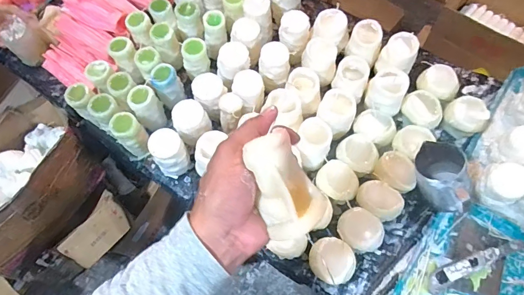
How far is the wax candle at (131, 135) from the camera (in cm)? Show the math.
Endpoints: (114, 114), (147, 155)
Real size ≈ 10.4 cm
Size in pixels = √((147 - 114)² + (155 - 114)²) = 53 px
Focal length ≈ 360 px
Depth = focal length × real size / size in pixels = 360 × 10.4 / 53 = 70.6 cm
